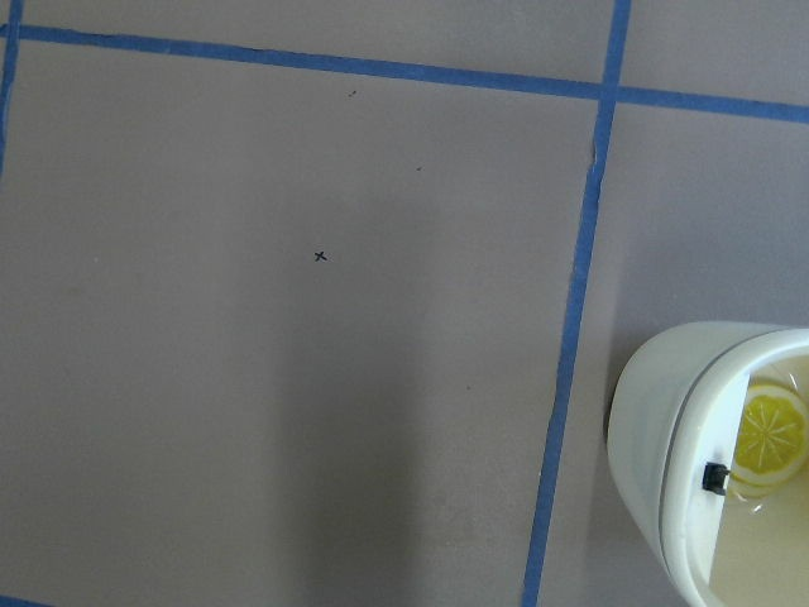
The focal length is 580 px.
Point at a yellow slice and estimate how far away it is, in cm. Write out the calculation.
Position in the image: (771, 454)
Opposite edges: (764, 494), (783, 388)
Span in pixels = √((783 - 764)² + (494 - 388)²) = 108 px
Real span ≈ 6.6 cm
Distance = focal length × real span / span in pixels = 580 × 6.6 / 108 = 35.4 cm
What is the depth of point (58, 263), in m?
0.402
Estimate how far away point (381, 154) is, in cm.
37.8
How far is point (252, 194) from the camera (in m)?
0.387
